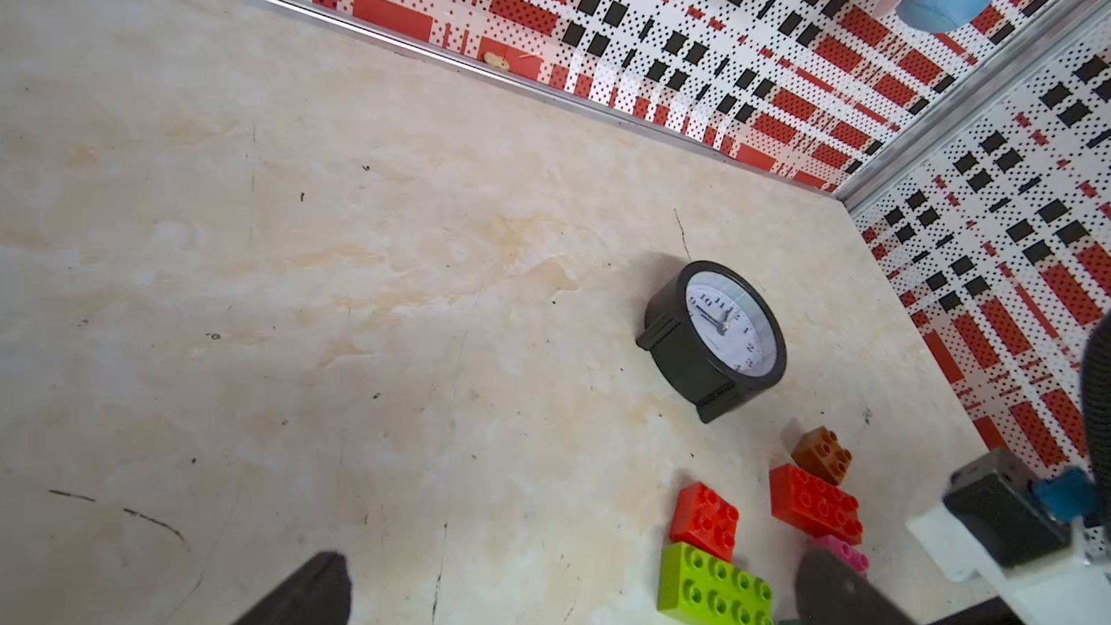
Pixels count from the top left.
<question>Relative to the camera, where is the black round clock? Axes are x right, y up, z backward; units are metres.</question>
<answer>(0.106, -0.021, -0.355)</answer>
